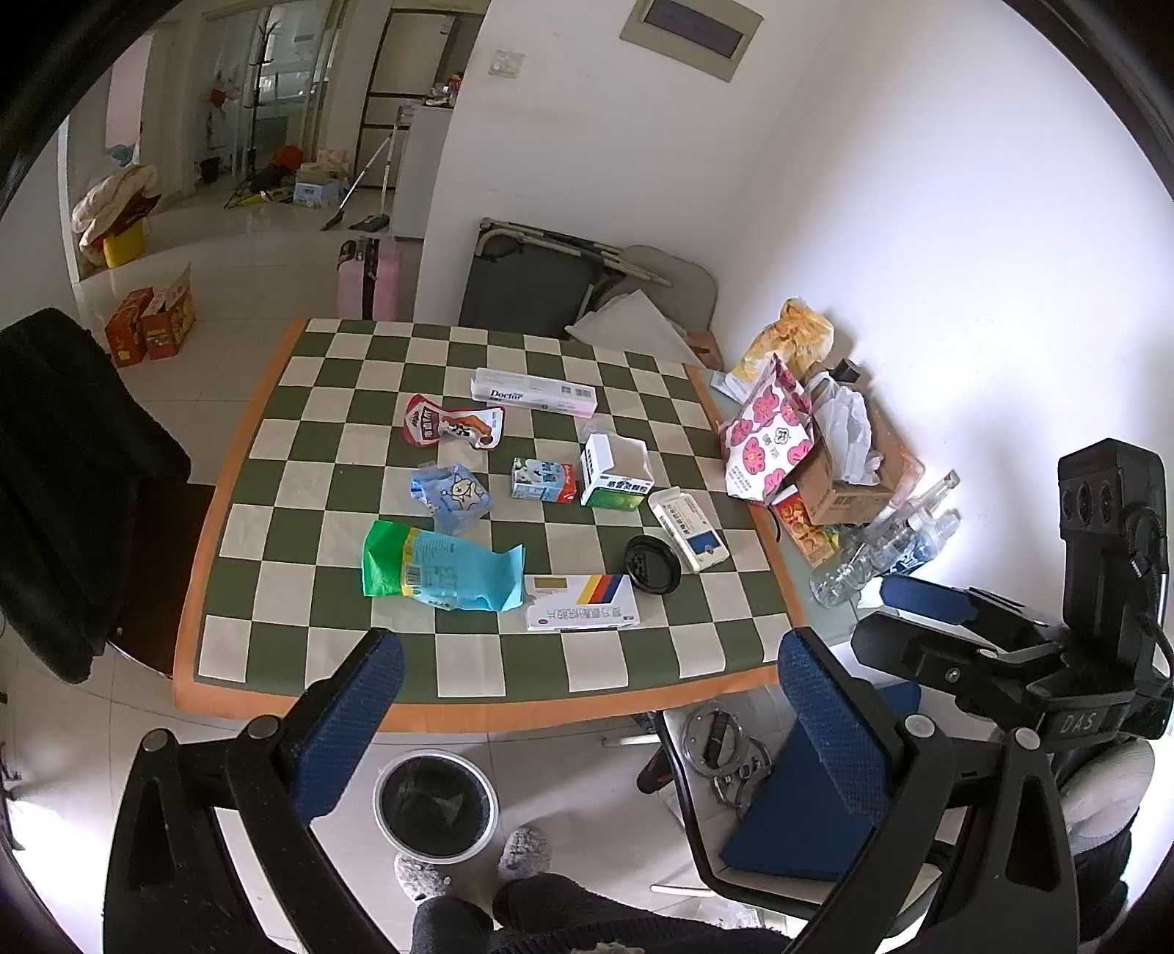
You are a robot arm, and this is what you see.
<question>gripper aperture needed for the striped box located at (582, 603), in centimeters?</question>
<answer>approx. 7.2 cm</answer>
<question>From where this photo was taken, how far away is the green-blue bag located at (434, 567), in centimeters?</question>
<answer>approx. 48.4 cm</answer>
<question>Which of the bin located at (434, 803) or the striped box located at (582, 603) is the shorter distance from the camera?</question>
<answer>the striped box</answer>
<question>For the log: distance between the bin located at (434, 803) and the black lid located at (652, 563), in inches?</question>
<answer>approx. 32.1 in</answer>
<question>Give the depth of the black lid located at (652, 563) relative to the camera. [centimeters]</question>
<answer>approx. 63.4 cm</answer>
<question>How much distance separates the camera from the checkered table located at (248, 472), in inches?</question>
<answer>approx. 19.4 in</answer>
